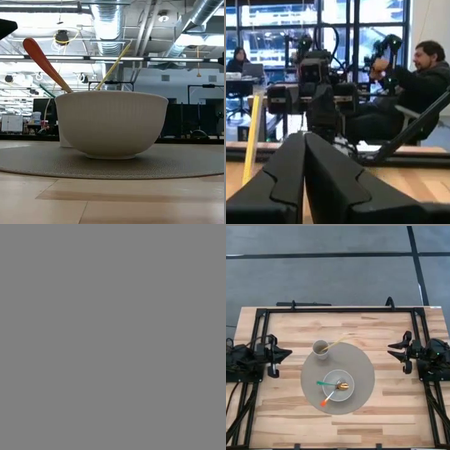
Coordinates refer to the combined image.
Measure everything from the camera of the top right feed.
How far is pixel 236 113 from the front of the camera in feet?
14.659

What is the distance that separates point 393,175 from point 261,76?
3672 mm

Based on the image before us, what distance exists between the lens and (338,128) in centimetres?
78.9

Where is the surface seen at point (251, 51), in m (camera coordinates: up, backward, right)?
(0.964, -4.357, -1.368)

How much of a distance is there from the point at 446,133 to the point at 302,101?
3693mm

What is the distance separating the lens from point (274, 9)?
426.0 centimetres

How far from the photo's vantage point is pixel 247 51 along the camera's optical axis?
435.8 cm

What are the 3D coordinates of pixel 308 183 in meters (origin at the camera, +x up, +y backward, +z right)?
(-0.023, -0.095, -0.010)

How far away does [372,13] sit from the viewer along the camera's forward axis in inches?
167.17

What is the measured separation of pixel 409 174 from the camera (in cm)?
74.8

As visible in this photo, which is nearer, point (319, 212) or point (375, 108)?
point (319, 212)

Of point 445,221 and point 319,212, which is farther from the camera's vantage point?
point 319,212

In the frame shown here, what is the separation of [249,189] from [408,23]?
439.3 centimetres

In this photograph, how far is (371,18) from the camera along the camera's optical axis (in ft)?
13.957

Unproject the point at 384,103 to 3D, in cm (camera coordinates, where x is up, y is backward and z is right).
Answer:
(7.1, -244.6, 35.8)

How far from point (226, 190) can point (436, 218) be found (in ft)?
2.076

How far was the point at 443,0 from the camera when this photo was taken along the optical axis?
4007mm

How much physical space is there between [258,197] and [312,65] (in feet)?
1.879

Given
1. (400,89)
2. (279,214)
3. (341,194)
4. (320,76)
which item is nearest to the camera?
(279,214)

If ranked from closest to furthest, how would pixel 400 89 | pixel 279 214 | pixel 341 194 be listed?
pixel 279 214
pixel 341 194
pixel 400 89

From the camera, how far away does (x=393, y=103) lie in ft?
7.915

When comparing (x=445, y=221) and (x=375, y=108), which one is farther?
(x=375, y=108)
